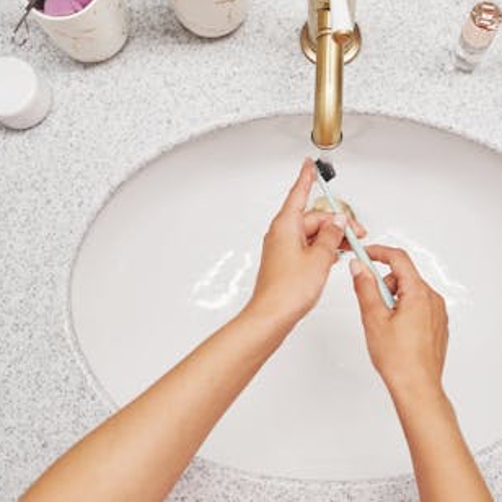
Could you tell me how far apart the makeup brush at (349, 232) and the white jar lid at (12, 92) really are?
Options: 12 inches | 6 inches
12 inches

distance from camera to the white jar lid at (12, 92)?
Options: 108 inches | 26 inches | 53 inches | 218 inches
26 inches

